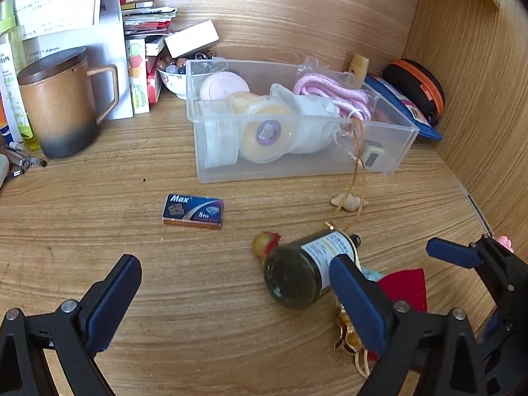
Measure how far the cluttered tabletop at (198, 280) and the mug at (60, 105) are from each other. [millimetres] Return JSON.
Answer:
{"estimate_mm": 218}
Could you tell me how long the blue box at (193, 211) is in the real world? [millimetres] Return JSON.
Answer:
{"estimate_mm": 48}
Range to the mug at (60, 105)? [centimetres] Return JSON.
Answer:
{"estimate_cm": 18.0}
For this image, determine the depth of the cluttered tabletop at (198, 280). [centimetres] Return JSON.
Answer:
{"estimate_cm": 15.6}
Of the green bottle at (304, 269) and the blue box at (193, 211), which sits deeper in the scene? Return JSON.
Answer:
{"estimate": "blue box"}
